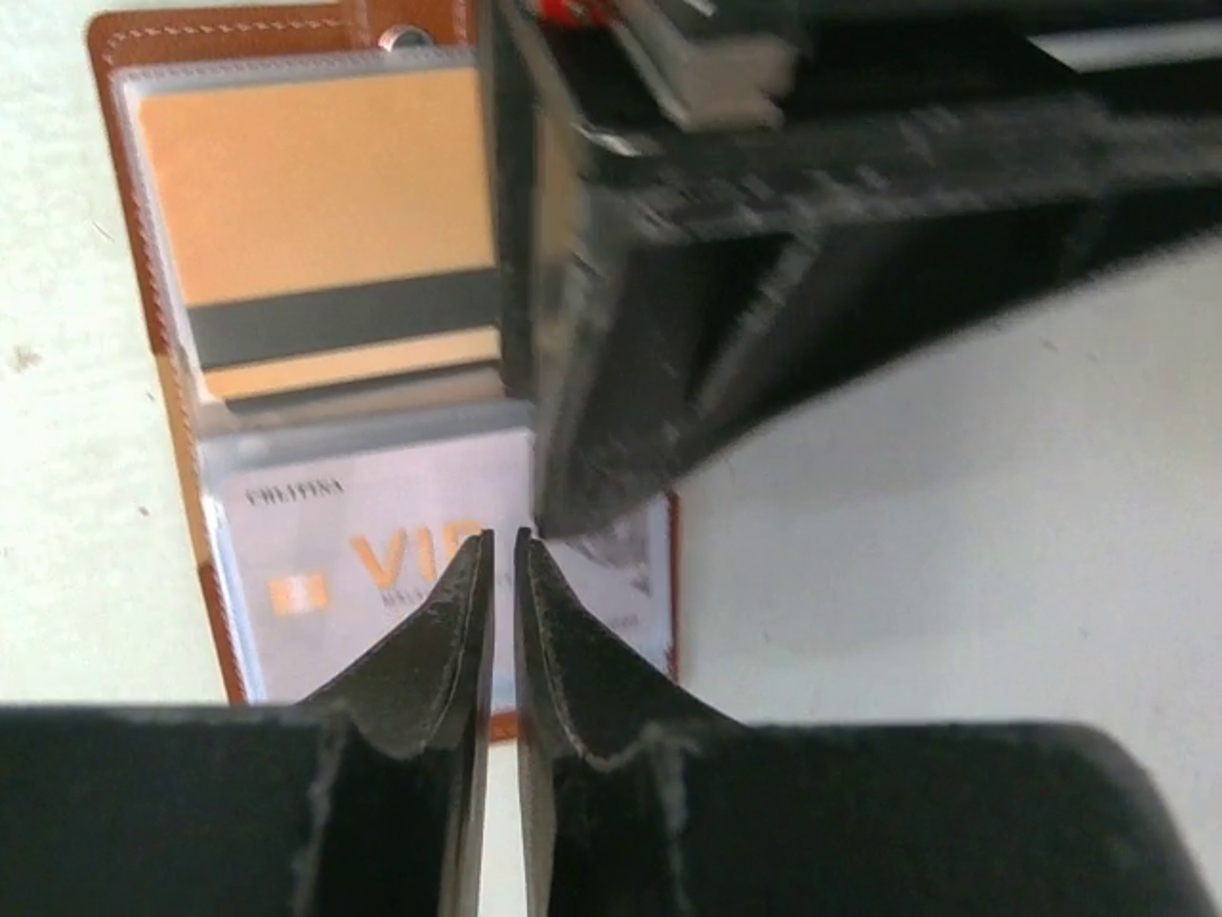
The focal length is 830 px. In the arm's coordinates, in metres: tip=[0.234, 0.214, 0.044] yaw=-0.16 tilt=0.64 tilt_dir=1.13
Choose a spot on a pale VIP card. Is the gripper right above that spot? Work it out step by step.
Pale VIP card: at (350, 526)
Going straight down, the gripper lands at: (481, 511)
Error right in the picture ~ -0.026 m
Error up in the picture ~ -0.001 m
Picture right, in the arm's axes = (cos(yaw), sin(yaw)) = (cos(-0.16), sin(-0.16)) = (0.987, -0.159)
Picture up, in the arm's axes = (-sin(yaw), cos(yaw)) = (0.159, 0.987)
Move = error right * picture right + error up * picture up = -0.026 * (0.987, -0.159) + (-0.001) * (0.159, 0.987) = (-0.026, 0.003) m
Target = tip + move = (0.234, 0.214) + (-0.026, 0.003) = (0.208, 0.217) m
Distance to move = sqrt((-0.026)**2 + 0.003**2) = 0.026 m
Lined up (within 0.02 m)? 0.026 >= 0.02, so no
